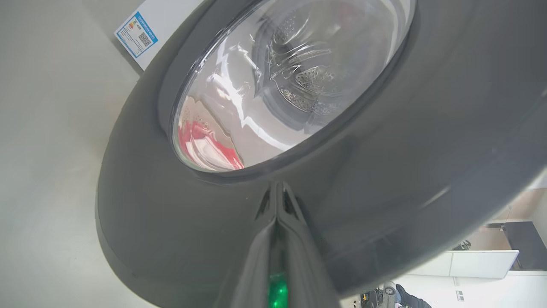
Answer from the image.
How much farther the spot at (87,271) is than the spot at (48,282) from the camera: 52 mm.
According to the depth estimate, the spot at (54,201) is 337 mm from the camera.
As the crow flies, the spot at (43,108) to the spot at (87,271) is 300 mm.
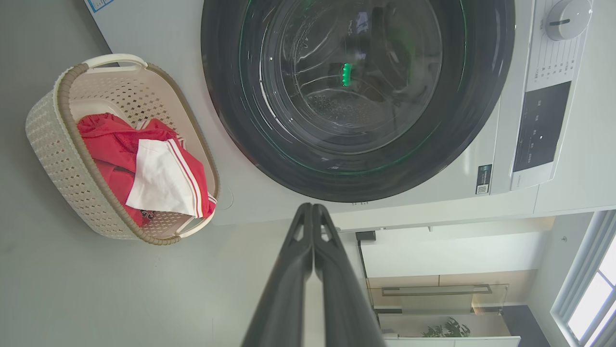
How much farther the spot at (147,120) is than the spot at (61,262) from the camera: 97 mm.
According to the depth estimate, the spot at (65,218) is 312 mm from the camera.
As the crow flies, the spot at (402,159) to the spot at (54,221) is 522 mm.
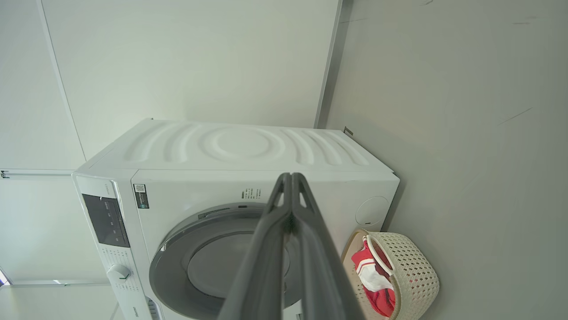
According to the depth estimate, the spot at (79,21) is 616 mm from the camera.
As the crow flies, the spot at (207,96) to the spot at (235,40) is 201 mm.
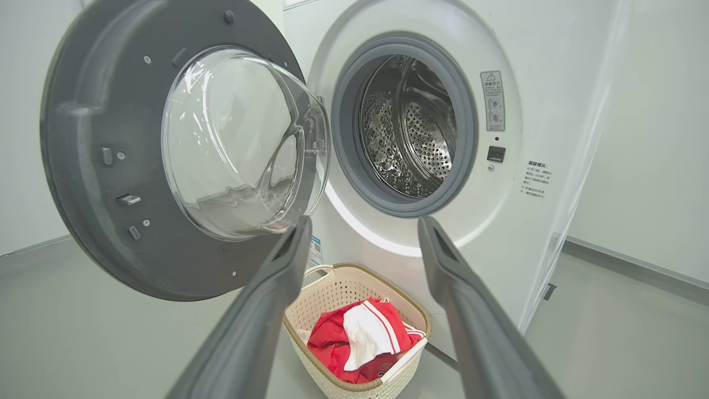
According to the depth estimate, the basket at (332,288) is 657 mm from the camera.
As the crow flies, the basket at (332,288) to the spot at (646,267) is 887 mm.
